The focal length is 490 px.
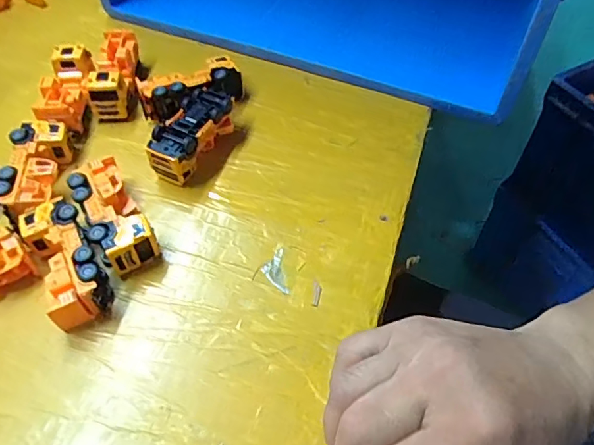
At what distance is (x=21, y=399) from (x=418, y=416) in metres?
0.279

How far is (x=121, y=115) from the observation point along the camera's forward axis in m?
0.502

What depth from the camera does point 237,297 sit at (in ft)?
1.270

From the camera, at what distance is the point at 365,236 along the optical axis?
425mm

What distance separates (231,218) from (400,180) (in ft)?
0.530

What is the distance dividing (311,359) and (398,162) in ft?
0.728

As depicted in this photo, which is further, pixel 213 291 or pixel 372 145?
pixel 372 145

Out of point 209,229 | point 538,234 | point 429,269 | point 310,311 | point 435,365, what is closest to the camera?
point 435,365

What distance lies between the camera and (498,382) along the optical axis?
0.698ft

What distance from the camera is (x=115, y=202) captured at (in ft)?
1.359

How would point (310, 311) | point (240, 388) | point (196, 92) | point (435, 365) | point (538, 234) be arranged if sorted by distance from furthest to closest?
1. point (538, 234)
2. point (196, 92)
3. point (310, 311)
4. point (240, 388)
5. point (435, 365)

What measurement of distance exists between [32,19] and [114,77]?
250 millimetres

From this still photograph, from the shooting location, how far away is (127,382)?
0.347 m

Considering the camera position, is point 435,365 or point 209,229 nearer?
point 435,365

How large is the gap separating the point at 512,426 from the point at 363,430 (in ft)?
0.195

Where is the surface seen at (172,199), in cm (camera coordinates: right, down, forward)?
(-11.4, -2.1, 45.0)

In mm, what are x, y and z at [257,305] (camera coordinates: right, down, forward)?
(-31, 65, 383)

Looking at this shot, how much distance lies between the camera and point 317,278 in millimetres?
399

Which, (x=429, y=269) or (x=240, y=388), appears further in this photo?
(x=429, y=269)

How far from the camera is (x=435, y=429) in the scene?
0.655 ft

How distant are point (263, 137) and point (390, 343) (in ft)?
1.007

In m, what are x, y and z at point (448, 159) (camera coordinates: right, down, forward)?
(0.392, -0.163, 1.280)

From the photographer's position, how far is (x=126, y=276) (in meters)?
0.398
